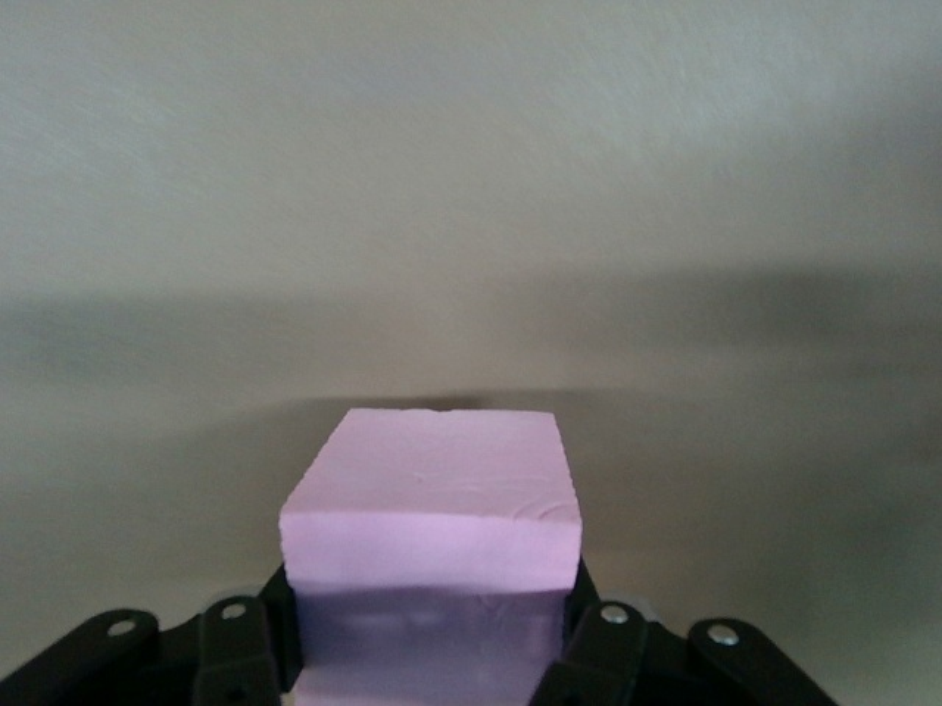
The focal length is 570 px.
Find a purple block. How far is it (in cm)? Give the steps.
Position in the image: (433, 525)
Opposite edges: (284, 557), (577, 557)
Apparent size = 577 − 284 = 293 px
Real size ≈ 6.1 cm
Depth = focal length × real size ÷ apparent size = 570 × 6.1 ÷ 293 = 11.9 cm
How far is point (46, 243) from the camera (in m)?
0.191
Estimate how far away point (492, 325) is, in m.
0.208
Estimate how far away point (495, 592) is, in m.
0.120
